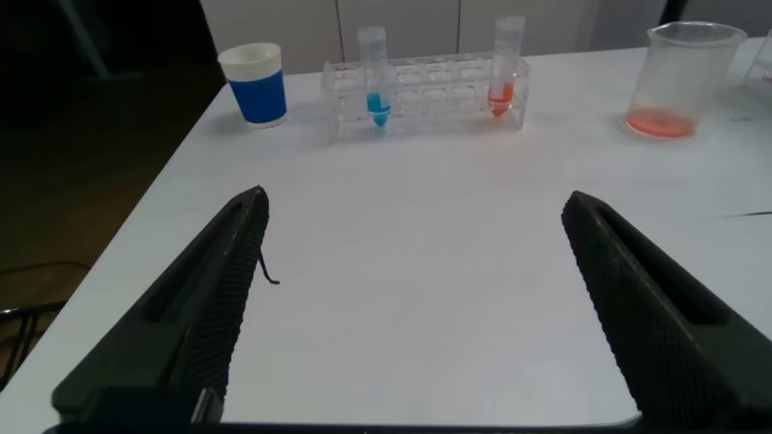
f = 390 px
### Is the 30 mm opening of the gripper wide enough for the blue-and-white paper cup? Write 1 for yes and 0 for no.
0

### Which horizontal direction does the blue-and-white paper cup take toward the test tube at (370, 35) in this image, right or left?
Right.

